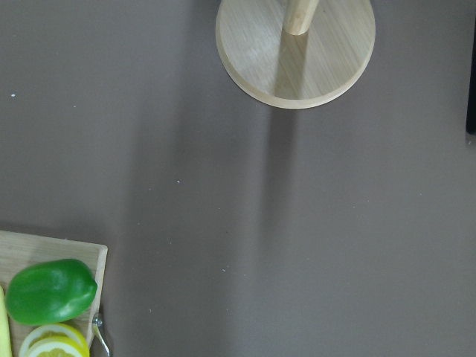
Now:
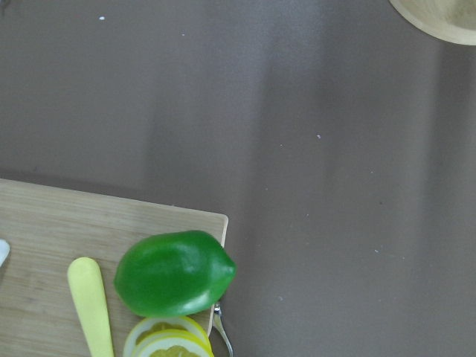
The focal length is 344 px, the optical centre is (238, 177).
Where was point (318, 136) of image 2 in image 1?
[178, 182]
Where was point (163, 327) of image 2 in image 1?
[50, 335]
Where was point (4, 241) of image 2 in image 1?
out of view
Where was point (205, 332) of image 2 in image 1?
[84, 338]
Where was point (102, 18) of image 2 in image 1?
[13, 95]
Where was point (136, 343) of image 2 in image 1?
[28, 348]
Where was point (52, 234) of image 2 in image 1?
out of view
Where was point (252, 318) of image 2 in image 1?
[128, 326]
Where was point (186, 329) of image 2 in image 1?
[66, 336]
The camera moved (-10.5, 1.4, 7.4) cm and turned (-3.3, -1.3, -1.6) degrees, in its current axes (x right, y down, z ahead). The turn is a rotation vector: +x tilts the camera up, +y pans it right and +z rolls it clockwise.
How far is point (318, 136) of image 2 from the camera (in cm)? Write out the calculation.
Same point in image 1: (178, 182)
Lens distortion: small
Without the rotation = (178, 182) rotated by (3.3, 1.3, 1.6) degrees = (186, 161)
Parallax in x = 186 - 318 = -132 px
Pixels from centre = 186 - 238 = -52 px
Depth = (focal length · move right - pixels from centre · move ahead) / parallax = (344 · (-10.5) - (-52) · 7.4) / (-132) = (-3612 - (-384.8)) / (-132) = -3227.2 / (-132) = 24.4 cm
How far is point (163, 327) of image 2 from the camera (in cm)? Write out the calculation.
Same point in image 1: (50, 335)
Lens distortion: small
Without the rotation = (50, 335) rotated by (3.3, 1.3, 1.6) degrees = (60, 305)
Parallax in x = 60 - 163 = -103 px
Pixels from centre = 60 - 238 = -178 px
Depth = (focal length · move right - pixels from centre · move ahead) / parallax = (344 · (-10.5) - (-178) · 7.4) / (-103) = (-3612 - (-1317.2)) / (-103) = -2294.8 / (-103) = 22.3 cm
